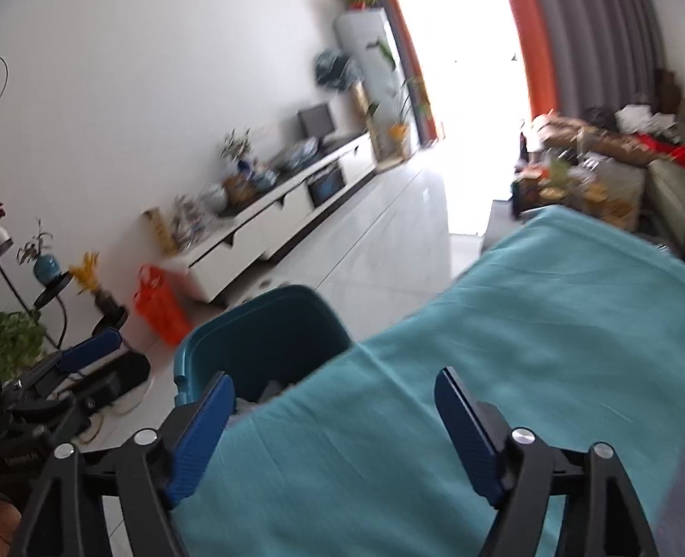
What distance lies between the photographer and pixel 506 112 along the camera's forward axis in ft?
9.04

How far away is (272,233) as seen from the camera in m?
1.81

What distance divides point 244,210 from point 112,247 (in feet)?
2.53

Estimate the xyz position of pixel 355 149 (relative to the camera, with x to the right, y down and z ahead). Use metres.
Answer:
(0.118, -1.089, 2.470)

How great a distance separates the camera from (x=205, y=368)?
0.36 meters

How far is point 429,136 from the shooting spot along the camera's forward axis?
3219 millimetres

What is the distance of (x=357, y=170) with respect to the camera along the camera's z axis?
2511 millimetres

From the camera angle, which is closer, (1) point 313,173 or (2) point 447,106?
(1) point 313,173

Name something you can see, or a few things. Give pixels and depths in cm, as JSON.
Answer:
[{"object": "bin", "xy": [270, 345], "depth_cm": 41.5}, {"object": "teal tablecloth", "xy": [508, 375], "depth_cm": 16.6}]

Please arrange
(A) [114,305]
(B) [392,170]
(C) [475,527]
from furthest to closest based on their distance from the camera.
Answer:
1. (B) [392,170]
2. (A) [114,305]
3. (C) [475,527]

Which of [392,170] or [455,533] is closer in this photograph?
[455,533]

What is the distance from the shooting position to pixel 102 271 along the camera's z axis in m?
1.27

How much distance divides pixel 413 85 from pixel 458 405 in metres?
3.61

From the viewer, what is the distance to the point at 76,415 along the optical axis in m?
0.08

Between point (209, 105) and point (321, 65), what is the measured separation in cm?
134.1

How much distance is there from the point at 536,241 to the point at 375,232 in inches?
65.53

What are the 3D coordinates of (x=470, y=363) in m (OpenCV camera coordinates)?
(0.081, 0.053, 0.182)

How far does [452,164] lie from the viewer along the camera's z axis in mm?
2635
